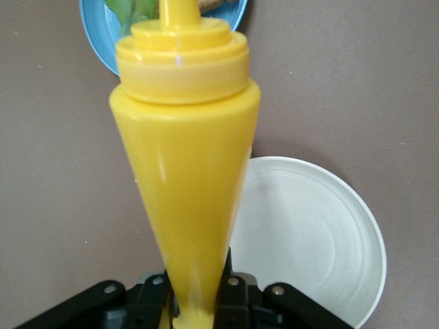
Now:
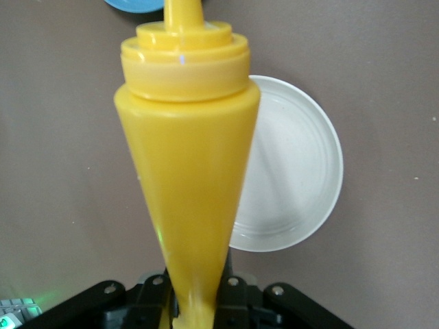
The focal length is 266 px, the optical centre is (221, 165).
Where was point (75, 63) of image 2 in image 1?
[82, 132]
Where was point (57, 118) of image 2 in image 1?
[59, 187]
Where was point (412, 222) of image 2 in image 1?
out of view
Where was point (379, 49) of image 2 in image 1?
[412, 129]
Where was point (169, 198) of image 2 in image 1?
moved
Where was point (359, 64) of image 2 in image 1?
[391, 144]
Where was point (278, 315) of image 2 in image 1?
on the gripper
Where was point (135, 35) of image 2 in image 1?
hidden
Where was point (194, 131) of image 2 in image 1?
moved
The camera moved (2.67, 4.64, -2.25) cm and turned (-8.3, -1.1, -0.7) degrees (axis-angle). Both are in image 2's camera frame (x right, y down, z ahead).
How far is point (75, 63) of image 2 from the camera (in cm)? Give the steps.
Match in image 1: (82, 132)
Lens distortion: small
Without the rotation = (82, 132) rotated by (8.3, 1.1, 0.7) degrees = (85, 91)
Parallax in y = 91 − 63 = 28 px
Pixels from centre = 91 − 165 = -74 px
Depth = (focal length × move down − pixels from centre × move ahead) / parallax = (266 × 4.64 − (-74) × (-2.25)) / 28 = (1234.24 − 166.5) / 28 = 1067.74 / 28 = 38.1 cm
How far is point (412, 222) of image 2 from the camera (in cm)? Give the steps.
Match in image 1: out of view, so can't triangulate
Estimated depth ≈ 27.1 cm
